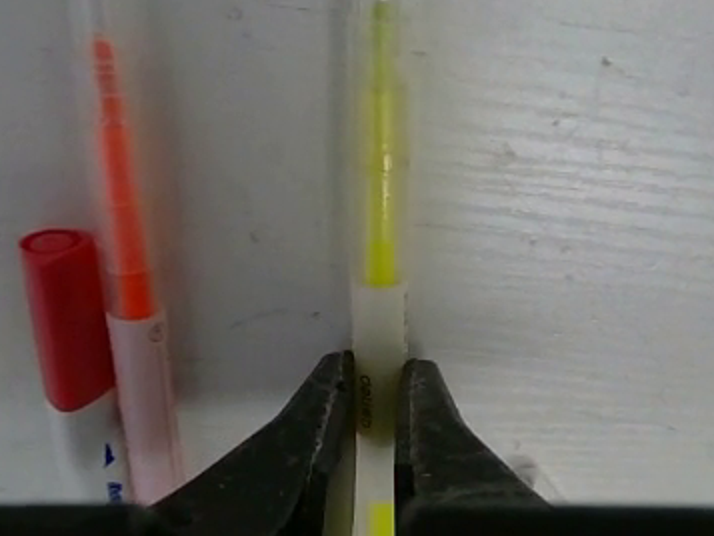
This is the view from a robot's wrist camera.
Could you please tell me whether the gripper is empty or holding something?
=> Holding something
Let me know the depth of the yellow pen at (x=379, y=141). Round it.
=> 13 cm
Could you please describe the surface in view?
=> A pale, scuffed flat surface
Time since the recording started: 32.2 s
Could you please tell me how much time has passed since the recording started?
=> 32.2 s
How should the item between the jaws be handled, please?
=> Grip it gently but firmly
